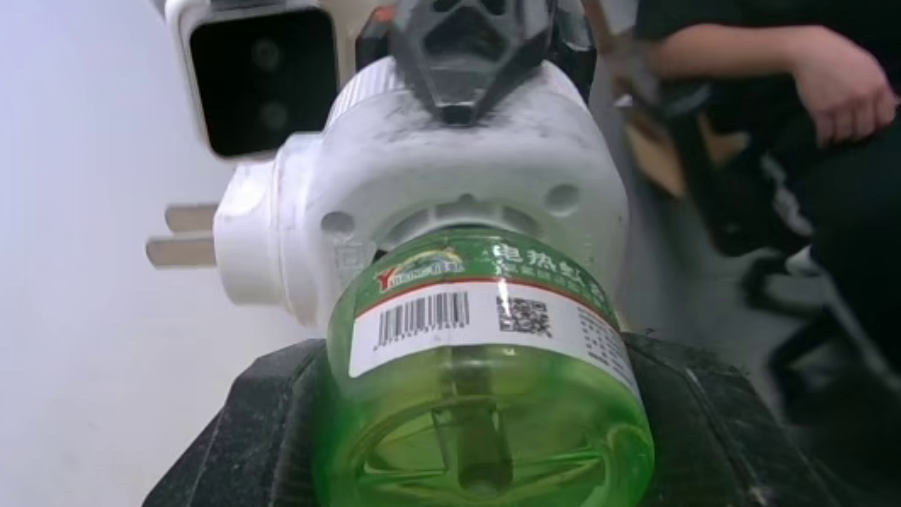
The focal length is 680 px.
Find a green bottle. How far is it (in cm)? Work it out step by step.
Position in the image: (485, 434)
Edge pixels: (325, 398), (638, 398)
Apparent span = 638 − 325 = 313 px
Actual span ≈ 3.6 cm
Distance = focal length × actual span ÷ apparent span = 680 × 3.6 ÷ 313 = 7.8 cm
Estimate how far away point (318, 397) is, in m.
0.084
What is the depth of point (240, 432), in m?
0.071
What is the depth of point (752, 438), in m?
0.066
